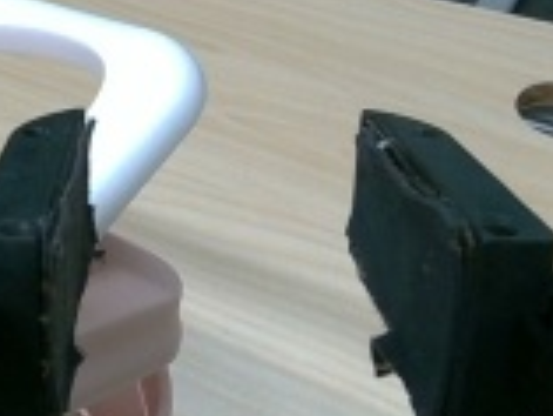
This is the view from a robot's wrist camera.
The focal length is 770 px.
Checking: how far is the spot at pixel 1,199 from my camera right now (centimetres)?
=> approx. 7.8 cm
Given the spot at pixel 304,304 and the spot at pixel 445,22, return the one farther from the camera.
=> the spot at pixel 445,22
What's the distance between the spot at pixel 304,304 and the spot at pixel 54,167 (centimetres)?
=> approx. 29.2 cm
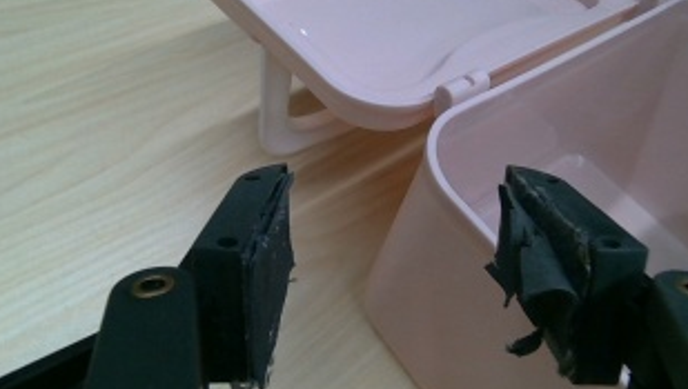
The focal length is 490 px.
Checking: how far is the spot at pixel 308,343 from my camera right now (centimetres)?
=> approx. 23.7 cm
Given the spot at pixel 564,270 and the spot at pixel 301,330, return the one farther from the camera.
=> the spot at pixel 301,330
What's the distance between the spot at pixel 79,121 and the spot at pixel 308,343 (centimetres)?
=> approx. 18.6 cm
